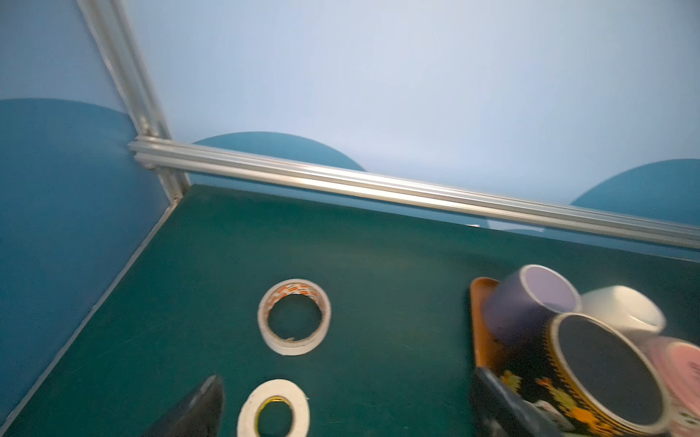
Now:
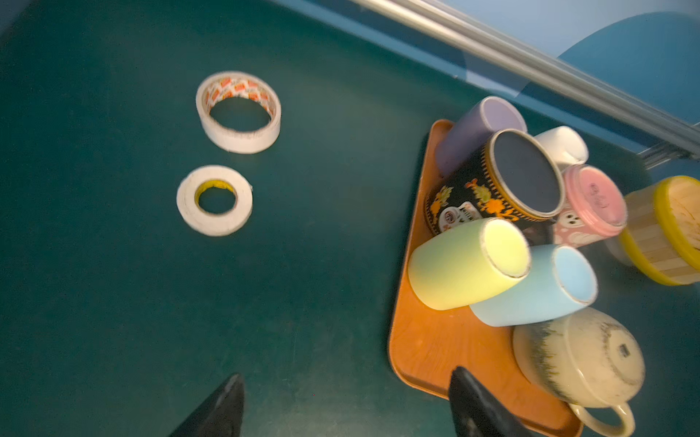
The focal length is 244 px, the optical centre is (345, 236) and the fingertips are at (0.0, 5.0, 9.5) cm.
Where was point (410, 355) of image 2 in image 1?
out of view
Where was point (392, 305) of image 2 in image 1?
out of view
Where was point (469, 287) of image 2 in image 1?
out of view
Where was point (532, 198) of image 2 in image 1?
[628, 408]
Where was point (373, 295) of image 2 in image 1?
out of view
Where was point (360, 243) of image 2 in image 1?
out of view
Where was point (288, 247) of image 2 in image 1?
out of view
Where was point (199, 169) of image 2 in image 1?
[259, 388]
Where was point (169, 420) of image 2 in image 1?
out of view
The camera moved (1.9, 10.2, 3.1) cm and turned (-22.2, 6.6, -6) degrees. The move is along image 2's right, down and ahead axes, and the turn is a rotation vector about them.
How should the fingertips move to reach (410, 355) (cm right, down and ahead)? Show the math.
Same point in image 1: out of view, so can't triangulate
Depth by eye ≈ 27.7 cm
Right of the camera ≈ 7.4 cm
Down from the camera ≈ 12.5 cm
From the fingertips = (right, down, depth) - fingertips = (7.4, 12.5, 27.7) - (0.0, 5.0, 9.5) = (7.4, 7.5, 18.2) cm
Between the fingers? no
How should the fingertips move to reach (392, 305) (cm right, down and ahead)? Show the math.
Same point in image 1: out of view, so can't triangulate
Depth by eye ≈ 29.3 cm
Right of the camera ≈ 5.7 cm
Down from the camera ≈ 7.7 cm
From the fingertips = (right, down, depth) - fingertips = (5.7, 7.7, 29.3) - (0.0, 5.0, 9.5) = (5.7, 2.7, 19.8) cm
Between the fingers? no
